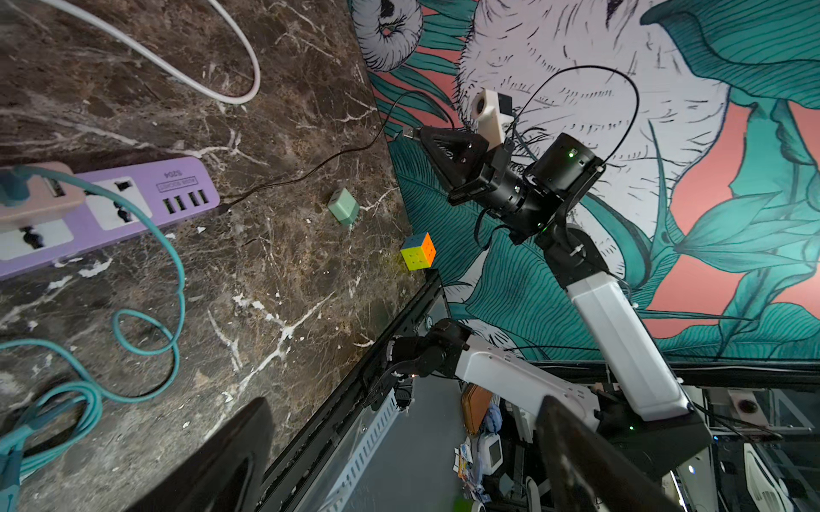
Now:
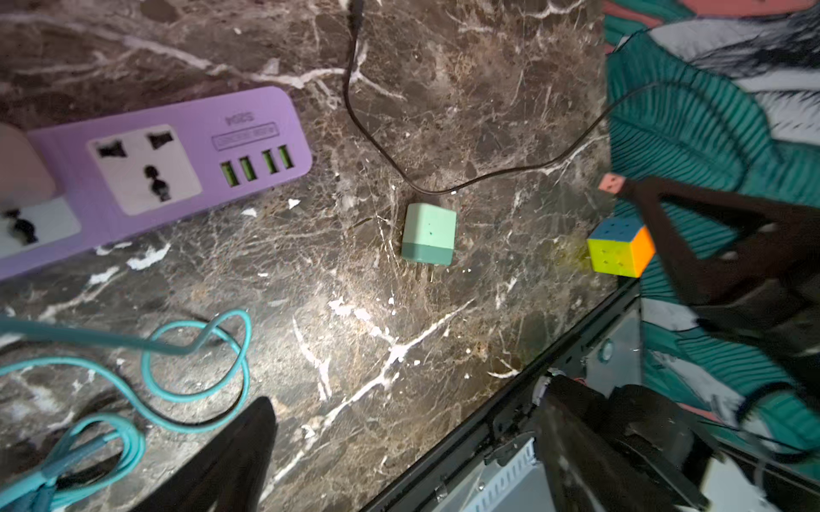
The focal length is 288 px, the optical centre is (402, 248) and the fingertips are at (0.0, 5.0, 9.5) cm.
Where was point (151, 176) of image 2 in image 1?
[118, 207]
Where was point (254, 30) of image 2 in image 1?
[166, 123]
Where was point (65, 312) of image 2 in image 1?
[28, 311]
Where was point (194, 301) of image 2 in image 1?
[132, 299]
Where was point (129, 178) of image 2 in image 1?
[104, 208]
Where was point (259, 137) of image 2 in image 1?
[185, 184]
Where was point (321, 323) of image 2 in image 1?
[229, 312]
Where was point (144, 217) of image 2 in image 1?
[115, 232]
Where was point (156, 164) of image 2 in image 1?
[121, 200]
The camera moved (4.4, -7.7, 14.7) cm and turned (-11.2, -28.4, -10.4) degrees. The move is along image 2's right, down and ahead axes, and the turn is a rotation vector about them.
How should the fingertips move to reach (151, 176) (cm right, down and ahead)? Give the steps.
In image 1: (118, 207)
Lens distortion: small
Corrected for the turn = (118, 207) rotated by (11.2, 28.4, 10.4) degrees = (324, 136)
Parallax in x = 324 - 151 = 173 px
Pixels from centre = 324 - 402 = -78 px
Depth = (focal length · move right - pixels from centre · move ahead) / parallax = (288 · 4.4 - (-78) · 14.7) / 173 = (1267.2 - (-1146.6)) / 173 = 2413.8 / 173 = 14.0 cm
Right of the camera ≈ -12.2 cm
Down from the camera ≈ -3.3 cm
Offset = (right, down, depth) - fingertips = (-12.2, -3.3, 14.0) - (0.0, 5.0, 9.5) = (-12.2, -8.3, 4.5) cm
Between the fingers? no
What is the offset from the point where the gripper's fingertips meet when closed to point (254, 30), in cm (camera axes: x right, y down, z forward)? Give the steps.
In image 1: (166, 123)
Lens distortion: small
Corrected for the turn = (166, 123) rotated by (11.2, 28.4, 10.4) degrees = (360, 60)
Parallax in x = 360 - 254 = 106 px
Pixels from centre = 360 - 402 = -42 px
Depth = (focal length · move right - pixels from centre · move ahead) / parallax = (288 · 4.4 - (-42) · 14.7) / 106 = (1267.2 - (-617.4)) / 106 = 1884.6 / 106 = 17.8 cm
Right of the camera ≈ -9.2 cm
Down from the camera ≈ -12.6 cm
Offset = (right, down, depth) - fingertips = (-9.2, -12.6, 17.8) - (0.0, 5.0, 9.5) = (-9.2, -17.6, 8.3) cm
Between the fingers? no
